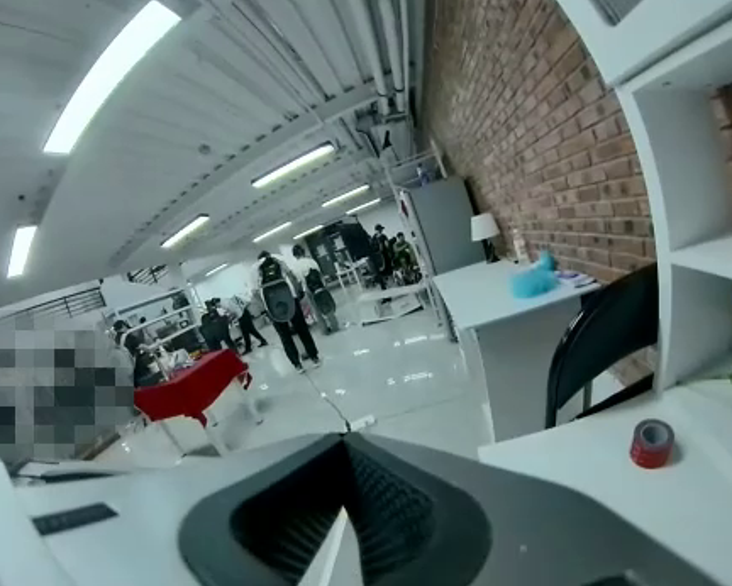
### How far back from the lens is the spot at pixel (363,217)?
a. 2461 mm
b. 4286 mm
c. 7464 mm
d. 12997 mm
b. 4286 mm

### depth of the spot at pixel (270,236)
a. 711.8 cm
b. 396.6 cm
b. 396.6 cm

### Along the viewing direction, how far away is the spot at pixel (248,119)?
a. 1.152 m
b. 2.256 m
b. 2.256 m

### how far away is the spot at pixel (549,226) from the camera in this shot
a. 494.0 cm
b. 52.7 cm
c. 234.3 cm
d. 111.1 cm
d. 111.1 cm

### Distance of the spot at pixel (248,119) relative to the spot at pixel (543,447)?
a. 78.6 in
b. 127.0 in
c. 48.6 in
b. 127.0 in

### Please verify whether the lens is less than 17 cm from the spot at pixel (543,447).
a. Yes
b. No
b. No

